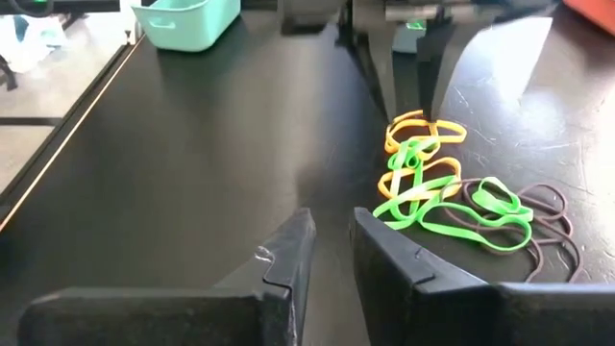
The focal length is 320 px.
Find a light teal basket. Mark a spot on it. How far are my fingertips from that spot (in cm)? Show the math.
Where the fingertips would meet: pixel (337, 227), depth ≈ 10.9 cm
Light teal basket: pixel (184, 24), depth ≈ 37.6 cm
Ahead = object depth - fingertip depth = 37.6 - 10.9 = 26.7 cm
Right of the fingertips ≈ -15.8 cm
Down from the fingertips ≈ -19.7 cm
Distance = √(ahead² + right² + down²) = √(26.7² + (-15.8)² + (-19.7)²) = 36.8 cm
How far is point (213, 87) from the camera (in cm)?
35.8
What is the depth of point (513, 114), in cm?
31.0
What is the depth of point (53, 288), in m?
0.209
